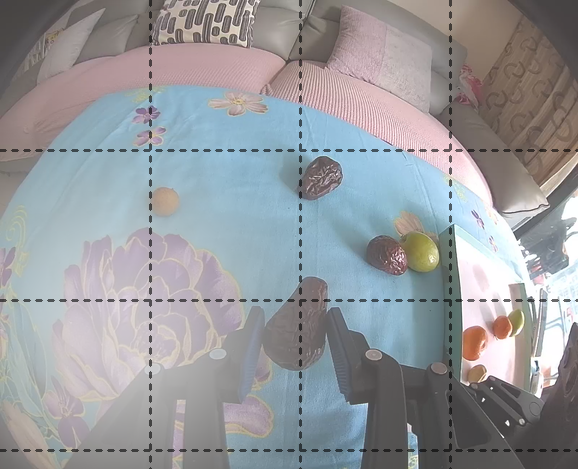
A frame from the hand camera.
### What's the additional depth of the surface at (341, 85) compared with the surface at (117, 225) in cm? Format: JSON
{"answer_cm": 29.8}

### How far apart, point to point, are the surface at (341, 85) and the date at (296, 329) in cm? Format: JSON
{"answer_cm": 59.4}

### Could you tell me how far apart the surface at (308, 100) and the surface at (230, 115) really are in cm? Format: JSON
{"answer_cm": 20.2}

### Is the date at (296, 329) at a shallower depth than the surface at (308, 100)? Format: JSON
{"answer": true}

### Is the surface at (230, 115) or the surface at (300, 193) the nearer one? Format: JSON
{"answer": "surface at (300, 193)"}

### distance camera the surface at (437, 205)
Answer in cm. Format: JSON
{"answer_cm": 29.3}

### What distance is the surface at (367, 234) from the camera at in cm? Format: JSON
{"answer_cm": 21.9}

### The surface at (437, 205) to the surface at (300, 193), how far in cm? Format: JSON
{"answer_cm": 23.6}

